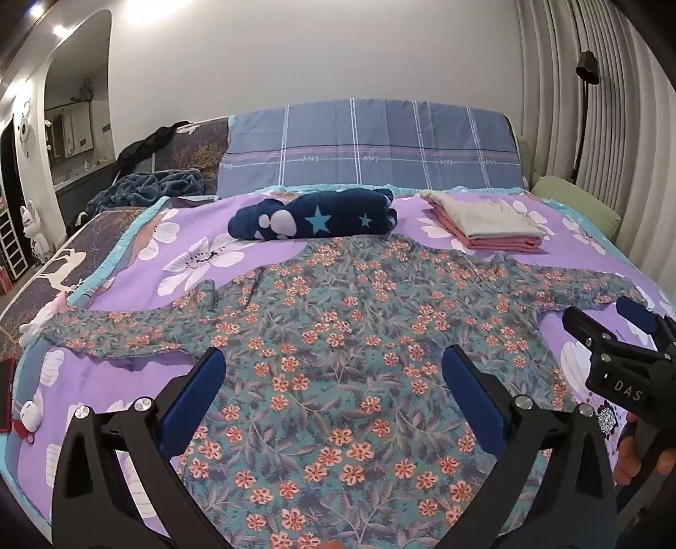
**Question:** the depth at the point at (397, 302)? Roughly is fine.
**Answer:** 0.36 m

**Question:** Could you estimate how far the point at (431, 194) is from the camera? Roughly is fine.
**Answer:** 0.60 m

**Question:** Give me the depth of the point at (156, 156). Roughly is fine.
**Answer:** 1.05 m

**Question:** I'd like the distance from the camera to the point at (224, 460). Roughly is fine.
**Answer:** 0.17 m

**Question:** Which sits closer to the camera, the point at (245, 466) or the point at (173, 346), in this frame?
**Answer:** the point at (245, 466)

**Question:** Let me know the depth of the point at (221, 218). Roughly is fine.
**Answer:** 0.69 m

